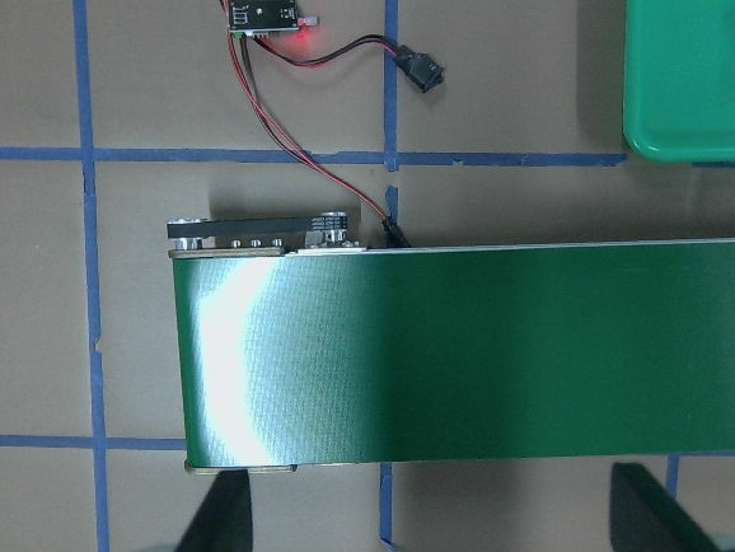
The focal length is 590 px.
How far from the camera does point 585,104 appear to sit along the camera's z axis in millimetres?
452

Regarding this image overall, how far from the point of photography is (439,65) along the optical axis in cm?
44.0

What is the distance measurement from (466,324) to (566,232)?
131 millimetres

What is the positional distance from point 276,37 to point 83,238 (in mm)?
222

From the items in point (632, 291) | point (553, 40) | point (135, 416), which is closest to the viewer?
point (632, 291)

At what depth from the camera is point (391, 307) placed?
1.322 feet

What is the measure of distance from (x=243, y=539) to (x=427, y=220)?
0.353m

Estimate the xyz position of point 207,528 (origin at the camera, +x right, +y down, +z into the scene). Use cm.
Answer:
(-3.2, 5.0, 11.9)

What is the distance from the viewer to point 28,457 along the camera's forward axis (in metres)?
0.506

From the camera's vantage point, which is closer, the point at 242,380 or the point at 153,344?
the point at 242,380

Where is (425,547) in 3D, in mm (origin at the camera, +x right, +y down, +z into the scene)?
(50, 233, 508)

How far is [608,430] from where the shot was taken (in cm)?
41.1

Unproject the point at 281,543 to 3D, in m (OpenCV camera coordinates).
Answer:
(-0.074, 0.230, 0.511)

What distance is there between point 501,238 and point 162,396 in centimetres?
30.8

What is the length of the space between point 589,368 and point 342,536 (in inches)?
10.14

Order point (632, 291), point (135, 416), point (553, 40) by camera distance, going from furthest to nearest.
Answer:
point (135, 416), point (553, 40), point (632, 291)

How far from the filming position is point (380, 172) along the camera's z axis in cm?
46.4

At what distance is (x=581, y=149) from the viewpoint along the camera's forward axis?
45.7 cm

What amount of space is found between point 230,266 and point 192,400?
0.098 m

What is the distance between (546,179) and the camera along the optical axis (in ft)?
1.513

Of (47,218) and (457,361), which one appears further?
(47,218)

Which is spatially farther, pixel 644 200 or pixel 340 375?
pixel 644 200

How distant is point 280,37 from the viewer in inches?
17.70
